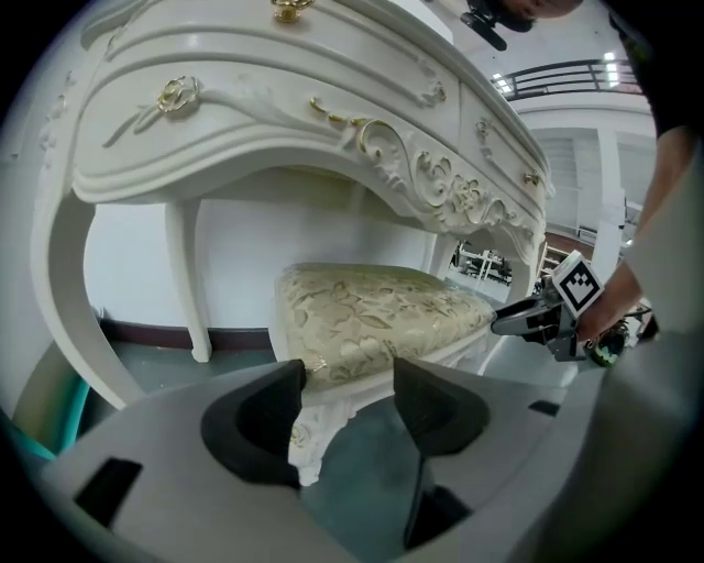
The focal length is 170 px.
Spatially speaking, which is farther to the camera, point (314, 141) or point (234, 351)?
point (234, 351)

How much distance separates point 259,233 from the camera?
0.45 meters

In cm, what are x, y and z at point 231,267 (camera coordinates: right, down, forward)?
(-36.8, -4.5, 45.3)

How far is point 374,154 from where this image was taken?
10.7 cm

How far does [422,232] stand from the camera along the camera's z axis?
26.80 inches

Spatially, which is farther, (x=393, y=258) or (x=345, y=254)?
(x=393, y=258)

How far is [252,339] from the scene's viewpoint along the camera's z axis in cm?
56.6

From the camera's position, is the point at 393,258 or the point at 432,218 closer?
the point at 432,218

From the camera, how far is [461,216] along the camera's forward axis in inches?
6.38

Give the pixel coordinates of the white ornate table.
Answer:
[274,122]

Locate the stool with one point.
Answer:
(374, 317)

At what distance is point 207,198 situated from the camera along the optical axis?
334 mm

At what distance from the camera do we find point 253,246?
45.8 centimetres

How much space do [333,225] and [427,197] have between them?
420 millimetres

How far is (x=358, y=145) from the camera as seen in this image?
10.1 centimetres

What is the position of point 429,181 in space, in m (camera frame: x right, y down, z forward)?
(0.075, -0.094, 0.133)

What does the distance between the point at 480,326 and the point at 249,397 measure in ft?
0.91

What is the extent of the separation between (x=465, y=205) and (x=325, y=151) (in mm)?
159

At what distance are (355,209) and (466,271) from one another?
17.860ft
